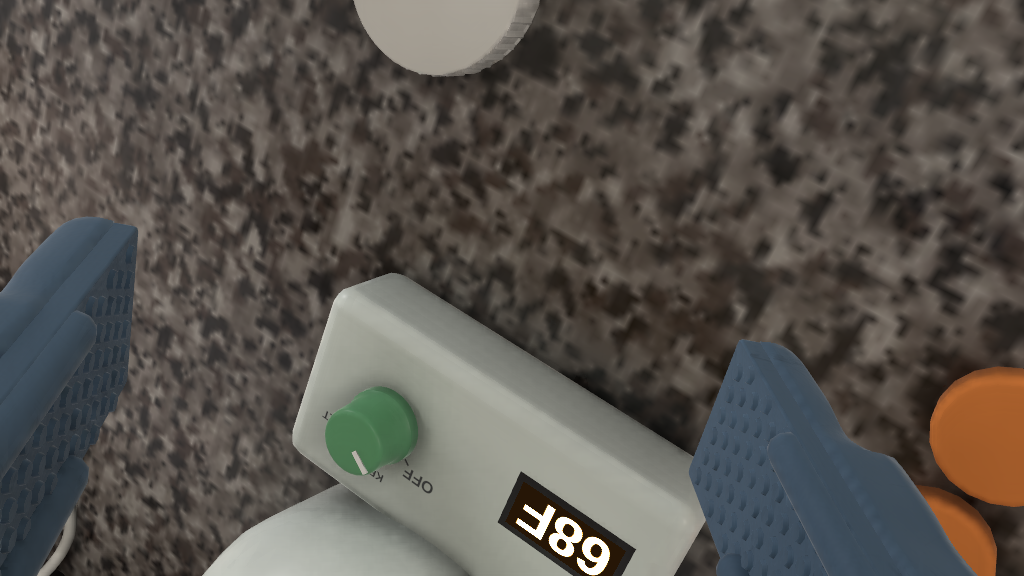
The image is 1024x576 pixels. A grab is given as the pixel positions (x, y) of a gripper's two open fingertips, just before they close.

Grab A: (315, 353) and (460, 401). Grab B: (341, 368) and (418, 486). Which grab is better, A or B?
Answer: B

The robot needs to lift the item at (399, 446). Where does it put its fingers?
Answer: [[329, 411], [436, 440]]

